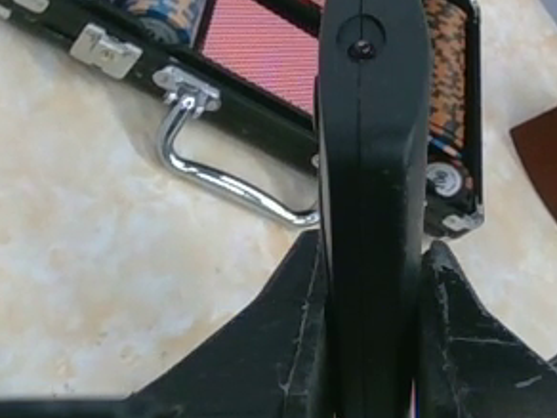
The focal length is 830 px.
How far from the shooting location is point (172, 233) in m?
0.413

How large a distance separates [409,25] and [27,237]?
30.2 centimetres

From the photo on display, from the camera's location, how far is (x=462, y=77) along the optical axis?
54.1 cm

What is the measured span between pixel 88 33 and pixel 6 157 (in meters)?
0.068

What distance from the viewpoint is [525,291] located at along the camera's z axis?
1.787 ft

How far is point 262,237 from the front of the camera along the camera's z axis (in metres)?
0.443

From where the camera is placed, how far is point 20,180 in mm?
381

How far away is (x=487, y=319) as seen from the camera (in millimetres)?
104

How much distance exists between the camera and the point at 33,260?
37.0 cm

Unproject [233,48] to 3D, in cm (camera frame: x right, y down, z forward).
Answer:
(-2.4, -8.9, 45.8)

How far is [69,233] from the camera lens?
1.259 feet

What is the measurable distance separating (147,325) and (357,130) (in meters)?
0.304

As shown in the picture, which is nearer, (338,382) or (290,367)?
(290,367)

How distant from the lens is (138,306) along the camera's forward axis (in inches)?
15.28

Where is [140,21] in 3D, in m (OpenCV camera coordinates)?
(-0.066, -0.091, 0.402)

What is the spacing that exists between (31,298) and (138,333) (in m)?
0.049

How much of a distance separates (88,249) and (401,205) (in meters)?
0.305

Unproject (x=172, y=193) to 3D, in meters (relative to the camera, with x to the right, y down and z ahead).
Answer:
(-0.052, -0.008, 0.423)
